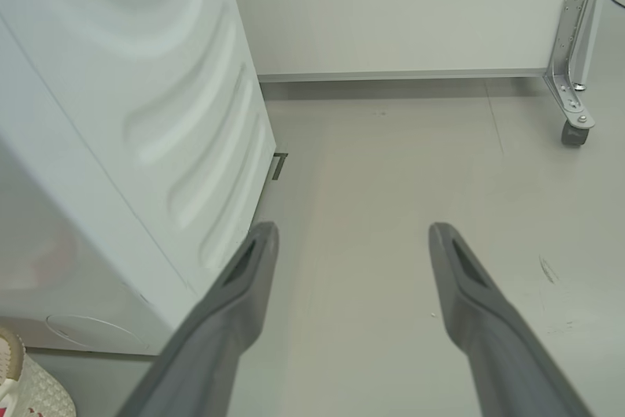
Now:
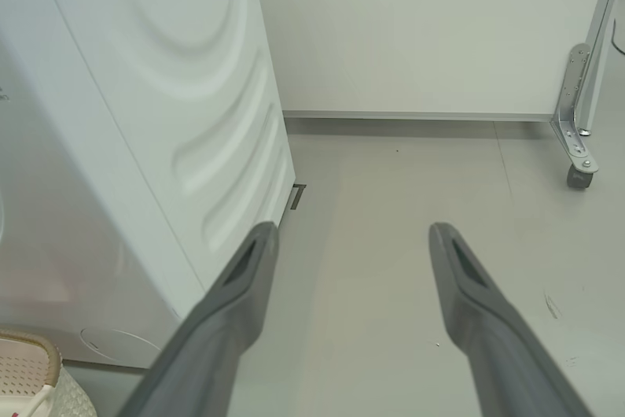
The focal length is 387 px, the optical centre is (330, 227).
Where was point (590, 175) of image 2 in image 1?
[585, 131]
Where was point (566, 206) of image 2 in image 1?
[560, 165]
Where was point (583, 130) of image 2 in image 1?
[578, 84]
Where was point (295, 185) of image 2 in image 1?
[276, 154]
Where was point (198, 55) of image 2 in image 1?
[148, 6]
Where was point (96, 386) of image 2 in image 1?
[68, 374]
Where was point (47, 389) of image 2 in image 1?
[9, 383]
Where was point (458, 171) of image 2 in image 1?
[448, 133]
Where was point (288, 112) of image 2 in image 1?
[262, 76]
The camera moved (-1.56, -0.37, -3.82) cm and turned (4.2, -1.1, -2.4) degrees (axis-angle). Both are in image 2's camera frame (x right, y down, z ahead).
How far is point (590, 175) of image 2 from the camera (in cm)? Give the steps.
In image 1: (585, 131)
Lens distortion: too large to triangulate
Depth ≈ 76.4 cm
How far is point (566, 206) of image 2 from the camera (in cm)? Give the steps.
In image 1: (560, 165)
Lens distortion: small
Corrected for the turn = (560, 165) rotated by (-4.2, 1.1, 2.4) degrees = (570, 203)
Shift in x = 570 - 566 = 4 px, too small to triangulate
Depth ≈ 77.9 cm
